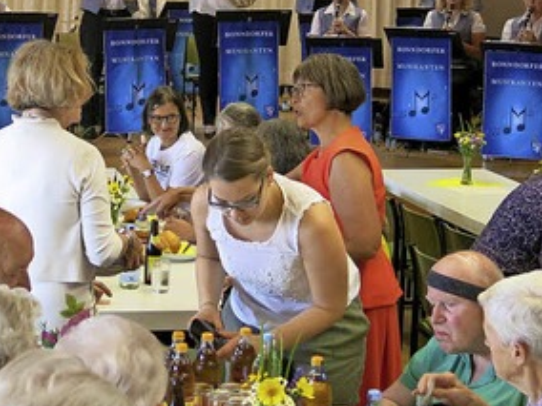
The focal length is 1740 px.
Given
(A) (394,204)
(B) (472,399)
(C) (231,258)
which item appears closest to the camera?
(B) (472,399)

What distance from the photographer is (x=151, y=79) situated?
1183 centimetres

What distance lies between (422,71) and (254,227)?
7.42 m

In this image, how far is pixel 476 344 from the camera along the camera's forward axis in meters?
4.48

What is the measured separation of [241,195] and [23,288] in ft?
2.67

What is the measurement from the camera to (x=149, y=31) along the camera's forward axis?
461 inches

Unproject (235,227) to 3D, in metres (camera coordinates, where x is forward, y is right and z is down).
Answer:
(4.98, -0.10, 0.07)

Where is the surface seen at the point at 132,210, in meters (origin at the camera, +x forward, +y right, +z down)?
(7.65, -0.61, 0.03)

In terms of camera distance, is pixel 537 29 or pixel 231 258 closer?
pixel 231 258

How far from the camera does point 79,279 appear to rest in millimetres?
5165

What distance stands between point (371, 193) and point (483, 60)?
23.2 feet

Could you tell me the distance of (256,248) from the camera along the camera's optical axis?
196 inches

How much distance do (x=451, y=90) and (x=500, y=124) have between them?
0.44 metres

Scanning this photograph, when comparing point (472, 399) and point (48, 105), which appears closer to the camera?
point (472, 399)

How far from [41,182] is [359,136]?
1.15m

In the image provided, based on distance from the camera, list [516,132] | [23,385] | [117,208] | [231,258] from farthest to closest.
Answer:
[516,132], [117,208], [231,258], [23,385]

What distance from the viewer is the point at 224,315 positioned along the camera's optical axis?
17.6 feet

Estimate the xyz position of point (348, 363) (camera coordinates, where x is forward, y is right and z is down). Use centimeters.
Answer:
(521, 23, 48)

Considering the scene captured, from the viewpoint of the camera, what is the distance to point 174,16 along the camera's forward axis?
14.5 metres

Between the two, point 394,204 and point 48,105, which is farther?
point 394,204

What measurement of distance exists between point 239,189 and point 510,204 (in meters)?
1.53

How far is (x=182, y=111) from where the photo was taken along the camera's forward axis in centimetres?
832

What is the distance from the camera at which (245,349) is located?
15.3ft
